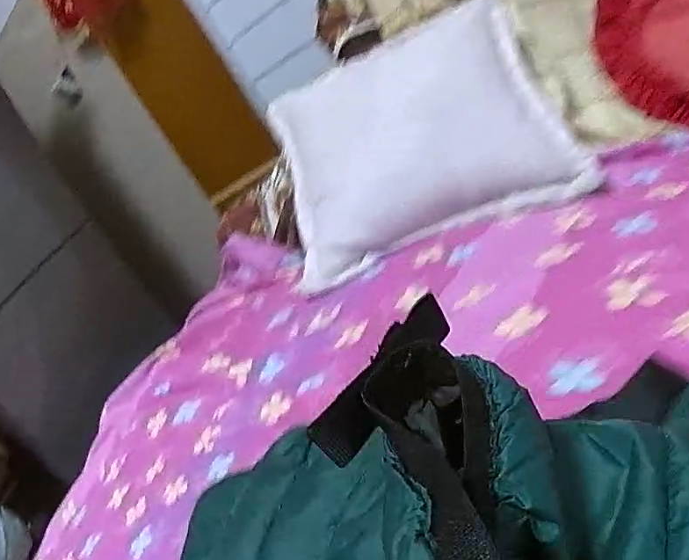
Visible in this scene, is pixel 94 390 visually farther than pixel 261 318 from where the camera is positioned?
Yes

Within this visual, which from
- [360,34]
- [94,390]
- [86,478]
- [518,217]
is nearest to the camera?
[518,217]

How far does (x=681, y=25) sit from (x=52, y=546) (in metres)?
1.21

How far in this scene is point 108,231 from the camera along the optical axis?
6.164ft

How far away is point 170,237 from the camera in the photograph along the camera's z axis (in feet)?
5.97

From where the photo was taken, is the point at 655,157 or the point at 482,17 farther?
the point at 482,17

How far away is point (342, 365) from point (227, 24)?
3.443 ft

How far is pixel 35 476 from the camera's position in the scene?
4.124ft

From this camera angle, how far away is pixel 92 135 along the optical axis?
1706 mm

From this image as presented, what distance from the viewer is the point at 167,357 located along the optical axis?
83.2 cm

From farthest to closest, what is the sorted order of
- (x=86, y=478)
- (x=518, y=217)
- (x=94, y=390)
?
(x=94, y=390) > (x=86, y=478) > (x=518, y=217)

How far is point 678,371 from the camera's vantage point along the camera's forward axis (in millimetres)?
243

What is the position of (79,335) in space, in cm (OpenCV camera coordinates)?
(-73.9, 10.1, 138.1)

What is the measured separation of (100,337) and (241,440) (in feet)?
3.48

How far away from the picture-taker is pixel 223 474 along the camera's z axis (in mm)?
514

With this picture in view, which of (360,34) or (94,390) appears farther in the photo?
(94,390)

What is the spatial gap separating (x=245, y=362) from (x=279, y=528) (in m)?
0.41

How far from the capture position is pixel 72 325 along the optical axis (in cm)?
137.1

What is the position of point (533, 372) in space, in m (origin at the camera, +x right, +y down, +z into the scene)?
(0.136, 0.065, 0.371)

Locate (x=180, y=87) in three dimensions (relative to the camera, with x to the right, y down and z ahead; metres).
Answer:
(-0.454, -0.538, 1.366)

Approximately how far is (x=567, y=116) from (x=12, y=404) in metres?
1.37

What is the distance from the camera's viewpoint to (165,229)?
181.0 centimetres

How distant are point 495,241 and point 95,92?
1541 millimetres
